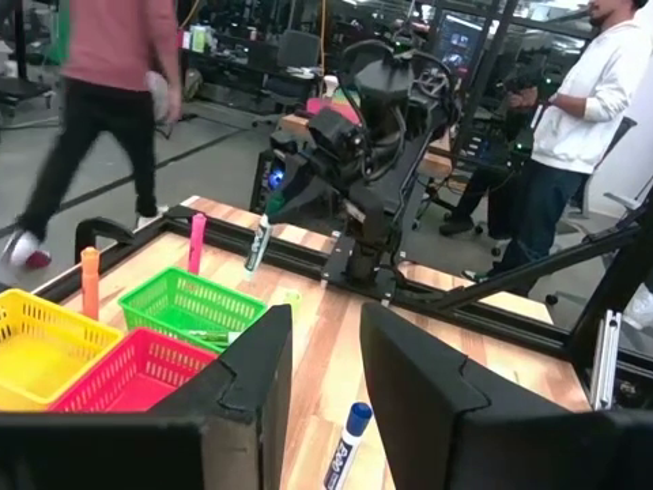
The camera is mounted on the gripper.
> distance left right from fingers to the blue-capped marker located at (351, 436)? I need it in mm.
right by 40 mm
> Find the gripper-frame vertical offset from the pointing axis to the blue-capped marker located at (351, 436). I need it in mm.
down by 213 mm
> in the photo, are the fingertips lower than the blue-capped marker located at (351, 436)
no
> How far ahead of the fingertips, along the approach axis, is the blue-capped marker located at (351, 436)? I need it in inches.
about 7.5 in
